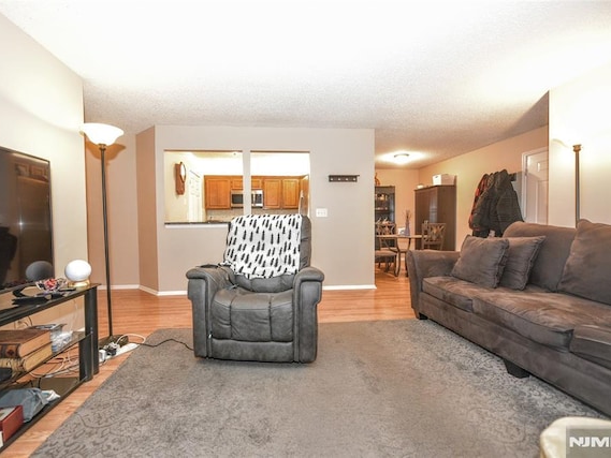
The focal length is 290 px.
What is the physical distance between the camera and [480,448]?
4.16ft

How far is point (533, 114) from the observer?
385 cm

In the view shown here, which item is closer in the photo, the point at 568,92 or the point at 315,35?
the point at 315,35

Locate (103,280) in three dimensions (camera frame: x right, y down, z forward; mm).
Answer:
(-3003, 763, 4112)

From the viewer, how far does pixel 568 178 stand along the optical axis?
309 centimetres

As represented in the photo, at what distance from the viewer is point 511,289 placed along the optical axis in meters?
2.31

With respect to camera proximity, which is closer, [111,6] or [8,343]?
[8,343]

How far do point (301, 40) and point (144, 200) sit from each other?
3184 millimetres

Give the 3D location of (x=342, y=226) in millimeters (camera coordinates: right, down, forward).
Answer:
(519, -32, 4225)

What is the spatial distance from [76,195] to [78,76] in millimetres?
1084

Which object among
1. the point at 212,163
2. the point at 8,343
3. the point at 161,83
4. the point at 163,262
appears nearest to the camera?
the point at 8,343

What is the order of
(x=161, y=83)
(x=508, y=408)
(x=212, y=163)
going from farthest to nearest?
(x=212, y=163), (x=161, y=83), (x=508, y=408)

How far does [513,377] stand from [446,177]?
503 cm

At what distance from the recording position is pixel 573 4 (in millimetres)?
1908

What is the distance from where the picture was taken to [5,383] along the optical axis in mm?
1172

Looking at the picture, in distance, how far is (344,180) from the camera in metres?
4.15

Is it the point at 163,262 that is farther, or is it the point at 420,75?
the point at 163,262

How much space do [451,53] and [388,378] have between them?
8.15 ft

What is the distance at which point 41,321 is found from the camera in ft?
6.64

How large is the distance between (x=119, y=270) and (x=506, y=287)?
4.76 metres

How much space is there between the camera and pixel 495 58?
2.48 meters

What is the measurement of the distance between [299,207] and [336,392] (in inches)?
196

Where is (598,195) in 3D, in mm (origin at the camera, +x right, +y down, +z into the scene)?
(2726, -312, 2835)
